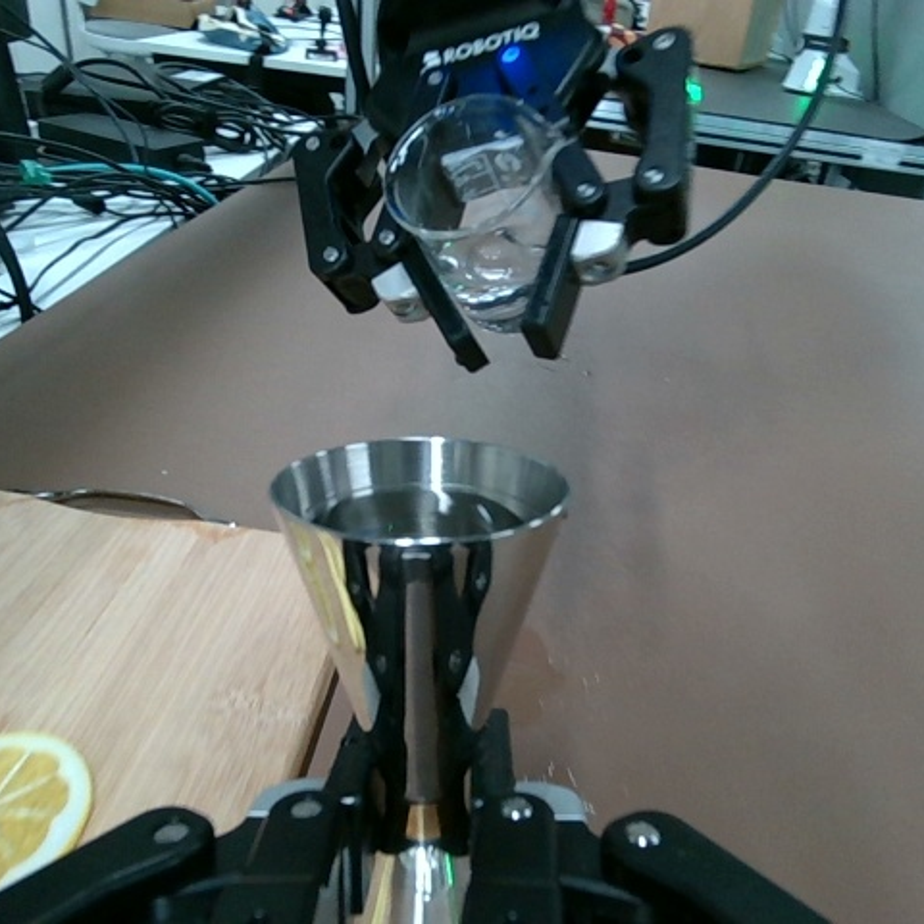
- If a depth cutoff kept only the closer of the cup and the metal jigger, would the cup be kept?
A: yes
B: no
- B
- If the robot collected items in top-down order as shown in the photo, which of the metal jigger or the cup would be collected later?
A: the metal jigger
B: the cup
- A
